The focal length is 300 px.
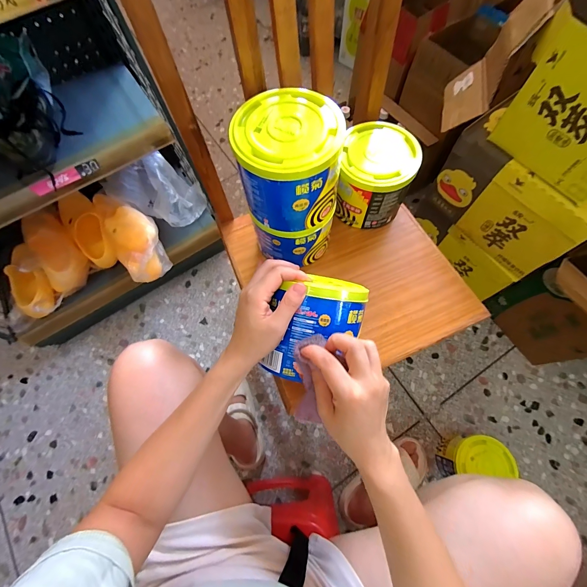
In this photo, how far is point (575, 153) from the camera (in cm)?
50.1

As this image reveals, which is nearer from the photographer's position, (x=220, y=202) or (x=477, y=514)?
(x=477, y=514)

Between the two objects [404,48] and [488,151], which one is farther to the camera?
[404,48]

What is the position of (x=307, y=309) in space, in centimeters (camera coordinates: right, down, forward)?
(1.6, 1.8, 34.2)

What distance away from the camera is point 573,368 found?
876 millimetres

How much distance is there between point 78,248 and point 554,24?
3.491ft

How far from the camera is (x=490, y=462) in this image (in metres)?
0.684

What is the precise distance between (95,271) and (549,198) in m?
1.074

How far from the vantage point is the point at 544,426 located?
2.691 feet

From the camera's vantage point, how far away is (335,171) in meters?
0.371

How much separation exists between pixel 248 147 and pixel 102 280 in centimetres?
70.0

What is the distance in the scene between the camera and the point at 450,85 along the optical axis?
67.7cm

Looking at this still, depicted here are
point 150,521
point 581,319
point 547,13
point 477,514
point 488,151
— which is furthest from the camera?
point 581,319

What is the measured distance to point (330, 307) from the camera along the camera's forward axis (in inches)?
14.77

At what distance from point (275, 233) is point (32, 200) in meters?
0.498

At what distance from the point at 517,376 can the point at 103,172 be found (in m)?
1.164

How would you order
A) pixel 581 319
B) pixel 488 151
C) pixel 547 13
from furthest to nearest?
pixel 581 319 → pixel 488 151 → pixel 547 13

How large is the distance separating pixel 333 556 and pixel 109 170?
81.2cm

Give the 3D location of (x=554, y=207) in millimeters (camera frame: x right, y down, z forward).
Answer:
(490, -162, 563)

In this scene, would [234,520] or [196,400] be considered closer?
[196,400]

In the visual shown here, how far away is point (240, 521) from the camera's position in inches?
18.74

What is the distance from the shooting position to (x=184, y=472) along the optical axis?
0.342m

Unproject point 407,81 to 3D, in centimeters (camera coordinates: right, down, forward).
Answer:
(32.8, -61.2, 86.5)
